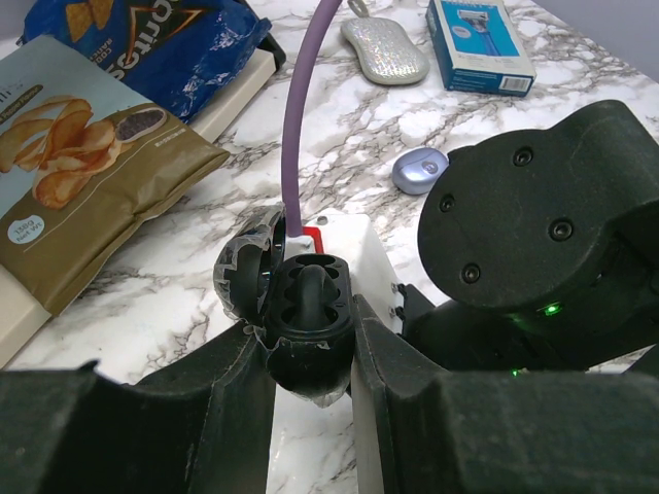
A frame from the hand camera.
**Question:** Looking at this photo, what's the depth of pixel 528,475? Report lengths in meters.
**Answer:** 0.029m.

**Question:** How far does pixel 392,349 lie from the point of view of this shot?
(1) 0.193m (2) 0.091m
**Answer:** 2

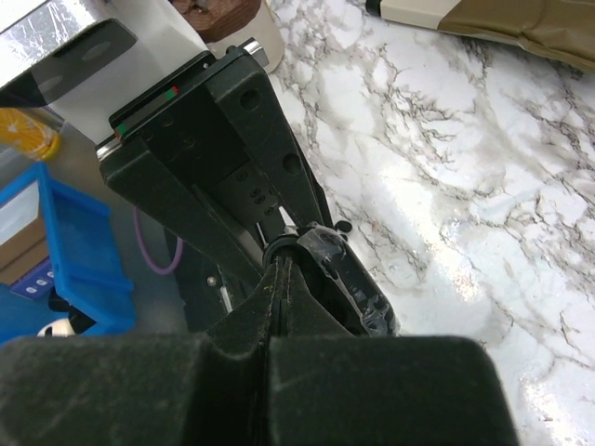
**Question:** Looking at this photo, what's the depth of pixel 277,58?
(1) 0.748m (2) 0.525m
**Answer:** 2

**Question:** How far does pixel 245,177 lie from the point of view of this shot?
(1) 0.390m (2) 0.089m (3) 0.186m
**Answer:** 3

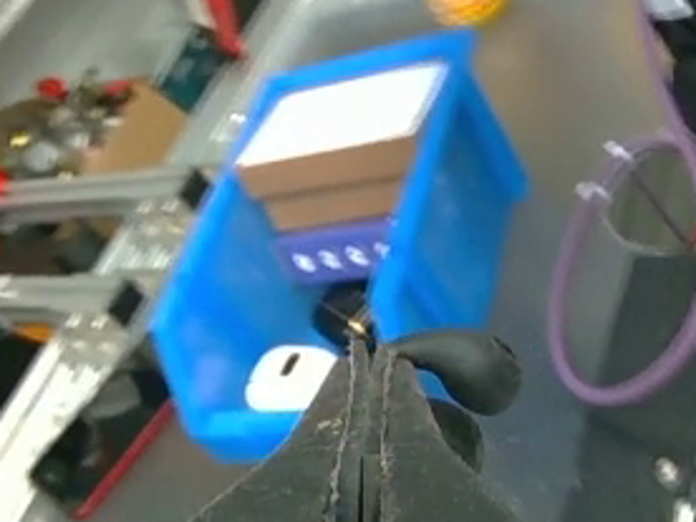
**Question:** Looking at this photo, what's the depth of pixel 331,39?
(1) 0.465m (2) 1.721m (3) 0.895m
**Answer:** 3

**Question:** How far does pixel 283,94 lie from the point of view of this shot?
(1) 0.650m (2) 1.013m
**Answer:** 1

